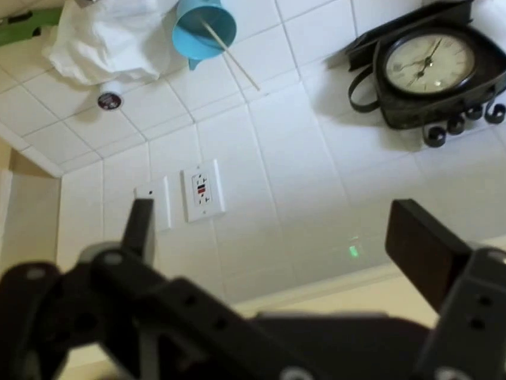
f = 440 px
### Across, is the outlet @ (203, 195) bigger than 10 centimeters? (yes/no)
no

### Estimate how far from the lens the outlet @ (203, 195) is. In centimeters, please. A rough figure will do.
about 78 centimeters

